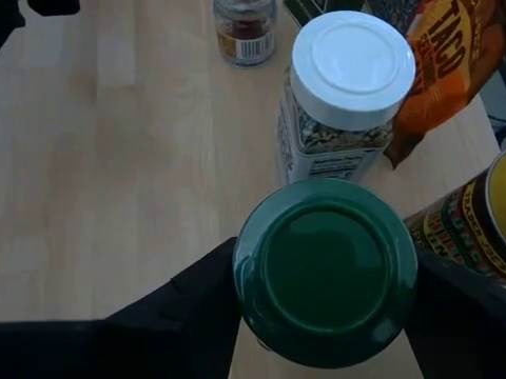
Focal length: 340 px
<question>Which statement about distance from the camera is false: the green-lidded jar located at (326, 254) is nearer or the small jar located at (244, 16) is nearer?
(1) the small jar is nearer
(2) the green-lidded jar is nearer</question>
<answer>(1)</answer>
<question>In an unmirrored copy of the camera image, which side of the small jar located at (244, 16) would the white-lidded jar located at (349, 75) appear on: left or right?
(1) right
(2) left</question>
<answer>(1)</answer>
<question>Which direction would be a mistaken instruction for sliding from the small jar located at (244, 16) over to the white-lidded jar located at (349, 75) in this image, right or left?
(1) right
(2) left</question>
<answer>(2)</answer>
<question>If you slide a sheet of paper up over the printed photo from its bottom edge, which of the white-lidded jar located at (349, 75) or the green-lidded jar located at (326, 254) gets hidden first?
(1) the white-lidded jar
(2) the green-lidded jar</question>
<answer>(2)</answer>
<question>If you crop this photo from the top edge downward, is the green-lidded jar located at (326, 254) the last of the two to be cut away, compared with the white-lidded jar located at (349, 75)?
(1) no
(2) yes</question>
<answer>(2)</answer>
